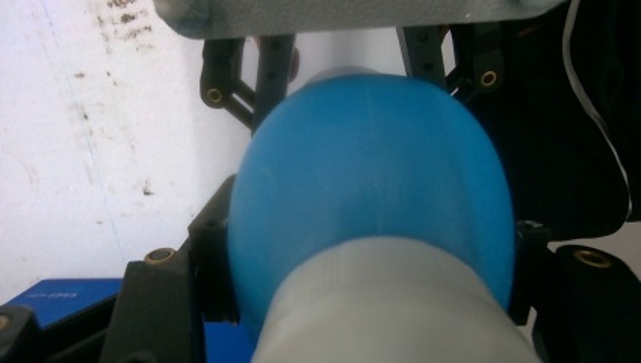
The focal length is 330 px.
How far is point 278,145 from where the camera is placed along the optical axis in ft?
0.240

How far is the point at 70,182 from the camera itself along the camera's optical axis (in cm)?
27.8

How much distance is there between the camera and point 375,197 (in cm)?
6.4

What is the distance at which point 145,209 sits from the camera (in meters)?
0.282

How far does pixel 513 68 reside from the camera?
1.105 ft

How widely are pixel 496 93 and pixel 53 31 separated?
40.7 centimetres

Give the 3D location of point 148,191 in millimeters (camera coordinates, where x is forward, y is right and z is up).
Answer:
(277, -144, -9)

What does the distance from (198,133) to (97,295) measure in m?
0.168

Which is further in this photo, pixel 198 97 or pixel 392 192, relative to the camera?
pixel 198 97

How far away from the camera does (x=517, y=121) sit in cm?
34.5

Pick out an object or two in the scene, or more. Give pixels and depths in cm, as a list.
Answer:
- pale grey cap (386,310): 4.5 cm

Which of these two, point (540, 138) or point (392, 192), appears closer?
point (392, 192)

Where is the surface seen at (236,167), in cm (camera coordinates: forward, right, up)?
(26.6, -6.7, 1.1)

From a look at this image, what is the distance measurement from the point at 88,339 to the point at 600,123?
412 mm

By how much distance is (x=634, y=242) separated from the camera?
0.478 metres

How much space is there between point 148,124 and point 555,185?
1.298 ft

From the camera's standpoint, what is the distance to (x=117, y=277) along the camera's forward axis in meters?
0.306

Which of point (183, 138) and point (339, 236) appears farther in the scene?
point (183, 138)
